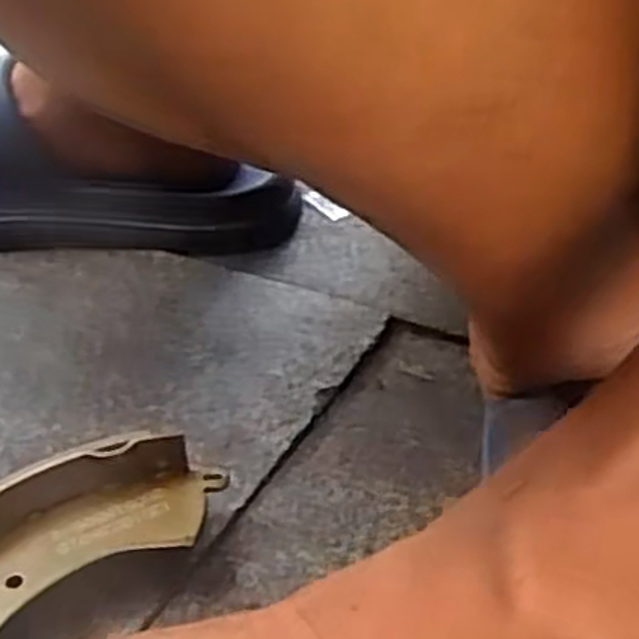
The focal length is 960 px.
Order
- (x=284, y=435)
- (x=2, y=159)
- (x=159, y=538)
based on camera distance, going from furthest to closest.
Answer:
(x=2, y=159), (x=284, y=435), (x=159, y=538)

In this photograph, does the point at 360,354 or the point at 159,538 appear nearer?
the point at 159,538

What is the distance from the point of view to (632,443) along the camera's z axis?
218 mm

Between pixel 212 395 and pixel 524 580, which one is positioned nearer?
pixel 524 580

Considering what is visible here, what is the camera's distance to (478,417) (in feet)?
1.394

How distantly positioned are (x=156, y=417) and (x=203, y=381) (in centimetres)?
3.2

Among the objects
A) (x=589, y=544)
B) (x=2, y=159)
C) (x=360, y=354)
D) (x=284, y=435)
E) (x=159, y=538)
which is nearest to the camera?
(x=589, y=544)

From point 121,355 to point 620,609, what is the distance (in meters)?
0.304

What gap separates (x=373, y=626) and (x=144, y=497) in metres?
0.151

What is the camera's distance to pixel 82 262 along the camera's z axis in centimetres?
53.3

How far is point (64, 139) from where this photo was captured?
0.542 meters

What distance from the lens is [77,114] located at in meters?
0.546

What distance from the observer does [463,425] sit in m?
0.422

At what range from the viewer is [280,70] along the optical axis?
0.530ft

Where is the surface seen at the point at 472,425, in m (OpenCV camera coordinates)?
(0.066, 0.047, 0.421)

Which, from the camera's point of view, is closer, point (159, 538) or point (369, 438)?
point (159, 538)

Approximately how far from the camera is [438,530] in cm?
23.8

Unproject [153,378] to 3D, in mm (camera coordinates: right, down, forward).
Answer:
(-80, 29, 452)

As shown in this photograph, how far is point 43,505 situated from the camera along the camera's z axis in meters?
0.347

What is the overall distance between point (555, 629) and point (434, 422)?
0.210 meters

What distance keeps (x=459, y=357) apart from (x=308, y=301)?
8.5 centimetres

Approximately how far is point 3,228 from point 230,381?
0.634ft

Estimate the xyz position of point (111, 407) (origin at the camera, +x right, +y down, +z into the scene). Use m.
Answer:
(-0.096, 0.041, 0.434)
